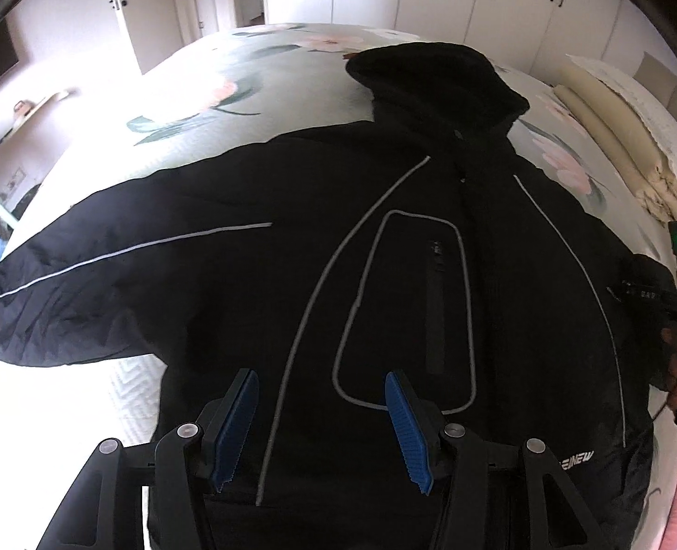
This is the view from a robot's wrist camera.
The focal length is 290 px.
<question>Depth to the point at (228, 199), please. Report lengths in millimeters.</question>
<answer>It's 233 mm away.</answer>
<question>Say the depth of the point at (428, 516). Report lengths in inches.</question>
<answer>Somewhere near 4.9 in.</answer>
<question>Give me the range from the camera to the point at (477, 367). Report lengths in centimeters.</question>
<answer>It's about 18.0 cm away.</answer>
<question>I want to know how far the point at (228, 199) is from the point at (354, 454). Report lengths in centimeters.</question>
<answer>About 22.0 cm, straight-line.</answer>
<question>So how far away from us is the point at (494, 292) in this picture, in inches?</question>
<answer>It's roughly 8.3 in from the lens.</answer>
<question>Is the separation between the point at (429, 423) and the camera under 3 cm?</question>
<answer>No</answer>
